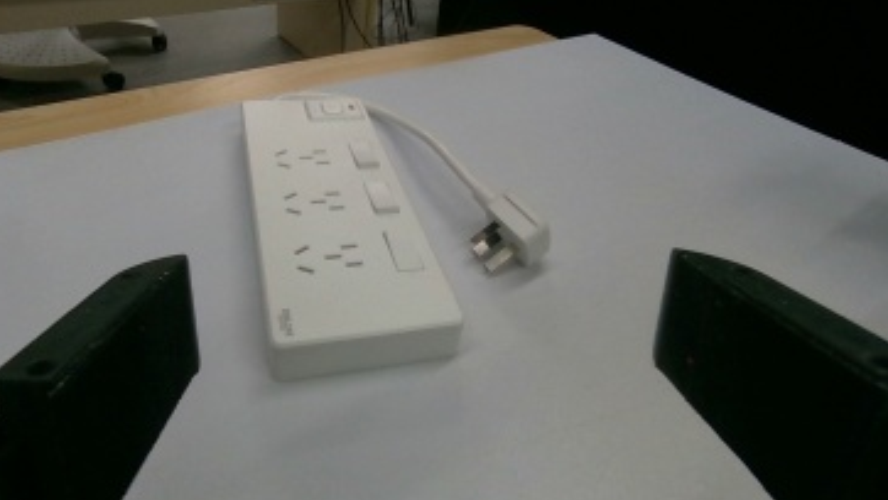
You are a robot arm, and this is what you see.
**Viewed from the camera, which direction does the white power strip move if it trades places with the plug: left or right?**
Right

**If a scanner swept across the photo starting from its right edge, which would it reach first, the white power strip or the plug?**
The plug

